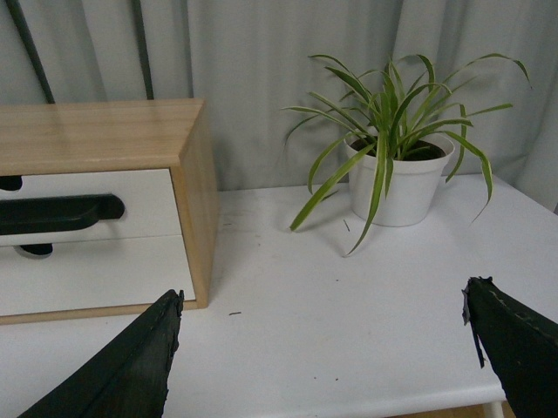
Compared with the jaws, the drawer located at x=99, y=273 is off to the left.
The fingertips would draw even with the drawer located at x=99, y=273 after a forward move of 238 millimetres.
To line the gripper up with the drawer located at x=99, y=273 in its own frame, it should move 219 millimetres left and 195 millimetres down.
